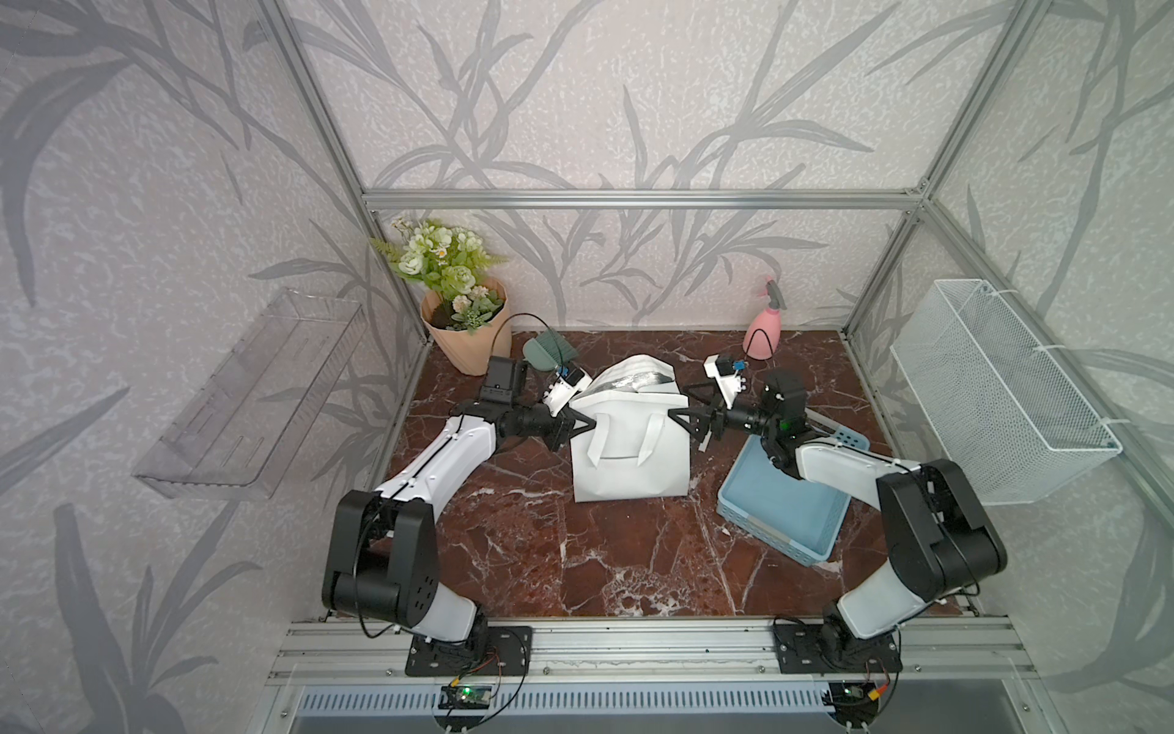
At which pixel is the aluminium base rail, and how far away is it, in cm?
(588, 671), 74.1 cm
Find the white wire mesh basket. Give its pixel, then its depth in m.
(996, 403), 0.649 m
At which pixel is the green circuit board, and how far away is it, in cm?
(452, 696), 71.4 cm
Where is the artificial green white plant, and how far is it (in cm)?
(465, 303), 101.2 cm
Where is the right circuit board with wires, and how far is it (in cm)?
(859, 700), 72.6 cm
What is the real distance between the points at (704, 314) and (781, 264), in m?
0.237
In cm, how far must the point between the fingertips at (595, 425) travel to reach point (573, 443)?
5.4
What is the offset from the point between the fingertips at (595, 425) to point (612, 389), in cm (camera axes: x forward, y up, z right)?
0.1, 6.7, 3.2
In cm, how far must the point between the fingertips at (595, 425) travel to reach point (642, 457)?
10.6
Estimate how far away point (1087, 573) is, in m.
0.654
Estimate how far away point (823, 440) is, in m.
0.675
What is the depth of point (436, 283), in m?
0.930
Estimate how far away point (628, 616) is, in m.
0.793
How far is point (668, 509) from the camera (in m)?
0.916
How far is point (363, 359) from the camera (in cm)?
100.5
